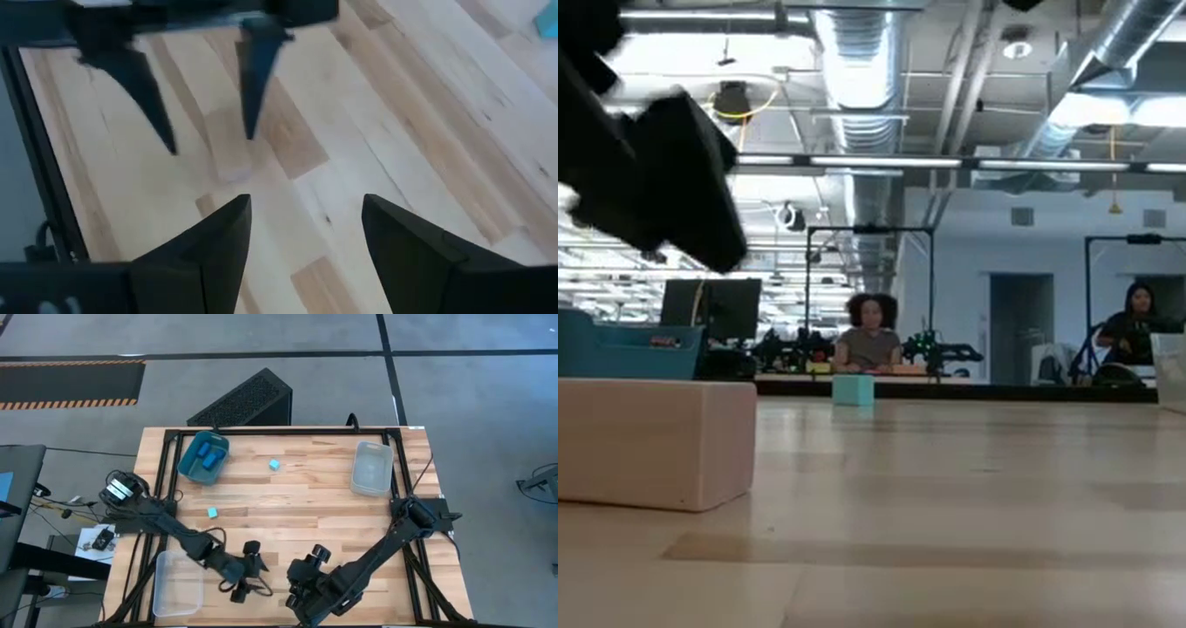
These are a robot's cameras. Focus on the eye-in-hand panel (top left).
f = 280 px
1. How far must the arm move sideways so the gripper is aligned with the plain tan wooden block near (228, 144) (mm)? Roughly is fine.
left 63
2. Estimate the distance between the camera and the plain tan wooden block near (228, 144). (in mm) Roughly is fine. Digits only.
277
